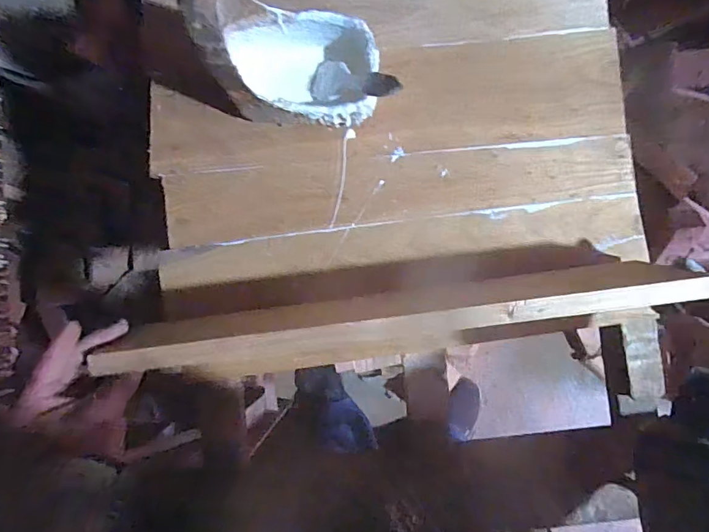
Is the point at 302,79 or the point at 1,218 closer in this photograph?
the point at 302,79

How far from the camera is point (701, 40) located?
1056 millimetres

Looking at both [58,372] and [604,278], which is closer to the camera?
[58,372]

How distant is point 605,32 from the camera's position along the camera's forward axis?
0.53 metres

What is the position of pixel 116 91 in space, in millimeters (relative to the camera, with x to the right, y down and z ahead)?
(-569, -422, 1144)

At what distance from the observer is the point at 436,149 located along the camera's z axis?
1.784 feet

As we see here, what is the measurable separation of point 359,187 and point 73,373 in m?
0.34

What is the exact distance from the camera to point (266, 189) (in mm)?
557

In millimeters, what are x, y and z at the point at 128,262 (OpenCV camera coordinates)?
(-616, -11, 1314)

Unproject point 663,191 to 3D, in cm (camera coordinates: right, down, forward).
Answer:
(71.8, -17.3, 104.2)

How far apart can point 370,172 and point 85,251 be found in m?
1.12

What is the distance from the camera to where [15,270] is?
1.22 meters

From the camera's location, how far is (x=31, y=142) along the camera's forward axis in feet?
3.99

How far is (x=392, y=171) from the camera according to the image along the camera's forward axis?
54.5 centimetres

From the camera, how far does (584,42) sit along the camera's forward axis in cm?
53.3

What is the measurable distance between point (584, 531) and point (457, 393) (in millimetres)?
531

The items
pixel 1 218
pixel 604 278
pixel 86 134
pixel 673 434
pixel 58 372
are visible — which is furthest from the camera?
pixel 86 134

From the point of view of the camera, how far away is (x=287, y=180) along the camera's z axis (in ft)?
1.82

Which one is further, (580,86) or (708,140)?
(708,140)

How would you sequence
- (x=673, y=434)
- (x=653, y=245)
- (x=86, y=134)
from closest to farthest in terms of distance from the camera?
1. (x=673, y=434)
2. (x=653, y=245)
3. (x=86, y=134)

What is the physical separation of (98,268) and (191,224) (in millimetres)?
859

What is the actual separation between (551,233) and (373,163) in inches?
8.84

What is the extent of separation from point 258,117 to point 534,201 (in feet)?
1.10
